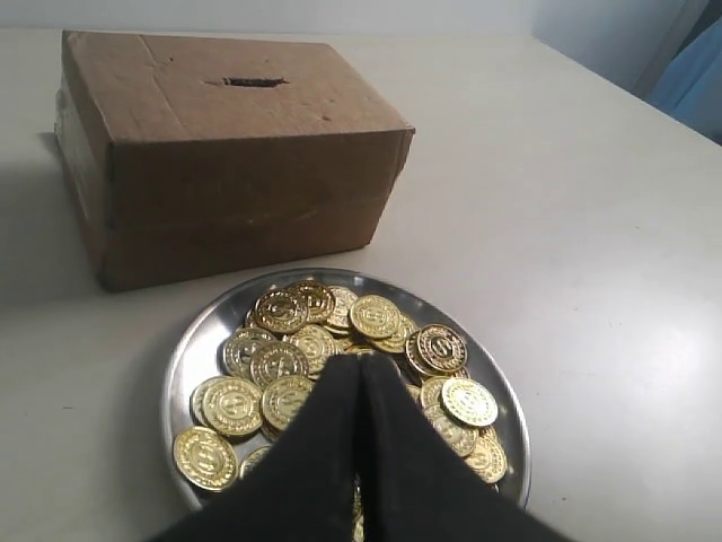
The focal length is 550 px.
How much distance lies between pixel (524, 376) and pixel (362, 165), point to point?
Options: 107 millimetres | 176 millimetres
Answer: 176 millimetres
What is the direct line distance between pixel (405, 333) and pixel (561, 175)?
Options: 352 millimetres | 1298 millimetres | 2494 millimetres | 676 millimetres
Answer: 352 millimetres
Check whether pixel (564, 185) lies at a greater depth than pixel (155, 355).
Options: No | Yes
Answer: Yes
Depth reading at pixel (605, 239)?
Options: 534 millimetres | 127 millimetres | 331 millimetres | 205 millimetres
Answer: 534 millimetres
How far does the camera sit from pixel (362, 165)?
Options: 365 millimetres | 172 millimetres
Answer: 365 millimetres
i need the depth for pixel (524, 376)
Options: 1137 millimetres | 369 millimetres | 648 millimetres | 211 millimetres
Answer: 369 millimetres
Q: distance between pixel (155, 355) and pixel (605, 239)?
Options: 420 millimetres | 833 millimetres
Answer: 420 millimetres
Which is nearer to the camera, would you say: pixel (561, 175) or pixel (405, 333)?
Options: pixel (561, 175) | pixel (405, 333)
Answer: pixel (405, 333)
